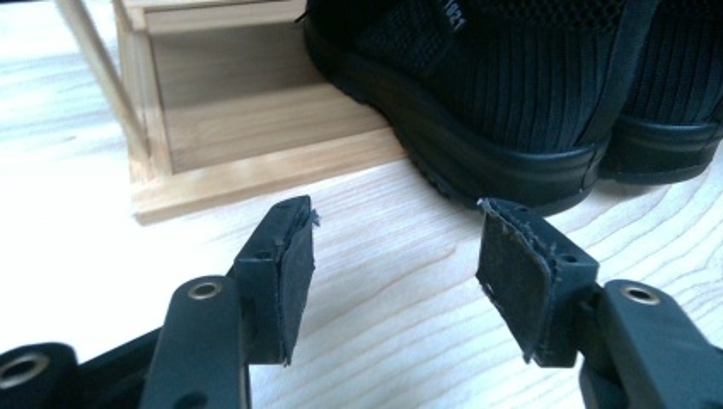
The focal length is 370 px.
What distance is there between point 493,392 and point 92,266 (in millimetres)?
186

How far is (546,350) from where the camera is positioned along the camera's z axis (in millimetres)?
76

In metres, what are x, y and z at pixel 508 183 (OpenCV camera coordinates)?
(0.067, -0.010, 0.168)

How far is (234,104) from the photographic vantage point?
237 millimetres

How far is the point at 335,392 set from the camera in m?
0.148

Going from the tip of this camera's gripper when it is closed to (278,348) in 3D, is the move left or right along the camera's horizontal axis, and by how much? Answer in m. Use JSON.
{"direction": "left", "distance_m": 0.027}

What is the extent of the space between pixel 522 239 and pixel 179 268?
152mm

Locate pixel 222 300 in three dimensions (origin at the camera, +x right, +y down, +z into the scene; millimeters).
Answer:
(-25, 17, 66)

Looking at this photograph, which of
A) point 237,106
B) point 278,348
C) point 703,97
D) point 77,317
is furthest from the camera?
point 237,106

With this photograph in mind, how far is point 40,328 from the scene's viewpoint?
0.150m

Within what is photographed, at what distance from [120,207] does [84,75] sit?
4.91 inches

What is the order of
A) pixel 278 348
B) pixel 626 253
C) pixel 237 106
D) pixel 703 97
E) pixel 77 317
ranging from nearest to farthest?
pixel 278 348 → pixel 77 317 → pixel 703 97 → pixel 626 253 → pixel 237 106

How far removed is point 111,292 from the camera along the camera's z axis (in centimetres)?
16.2

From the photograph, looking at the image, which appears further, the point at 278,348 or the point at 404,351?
the point at 404,351

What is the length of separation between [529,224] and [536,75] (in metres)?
0.092

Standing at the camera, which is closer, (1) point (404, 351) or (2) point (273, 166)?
(1) point (404, 351)

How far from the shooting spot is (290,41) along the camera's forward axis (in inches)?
11.42

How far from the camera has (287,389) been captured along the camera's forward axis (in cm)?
14.6

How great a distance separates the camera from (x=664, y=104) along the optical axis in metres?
0.183

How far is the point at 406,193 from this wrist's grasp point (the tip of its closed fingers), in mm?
104

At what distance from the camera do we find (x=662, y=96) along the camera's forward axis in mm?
182

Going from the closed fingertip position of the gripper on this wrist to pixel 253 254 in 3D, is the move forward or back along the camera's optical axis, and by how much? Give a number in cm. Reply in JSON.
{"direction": "back", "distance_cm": 3.9}

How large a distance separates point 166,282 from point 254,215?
0.052 meters

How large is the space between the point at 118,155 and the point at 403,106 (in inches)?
6.46

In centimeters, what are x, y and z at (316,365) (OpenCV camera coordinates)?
(-1.9, 6.7, 15.3)

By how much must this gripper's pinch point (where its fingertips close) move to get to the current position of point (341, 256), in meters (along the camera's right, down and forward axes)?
(-0.020, 0.018, 0.072)

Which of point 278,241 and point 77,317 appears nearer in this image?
point 278,241
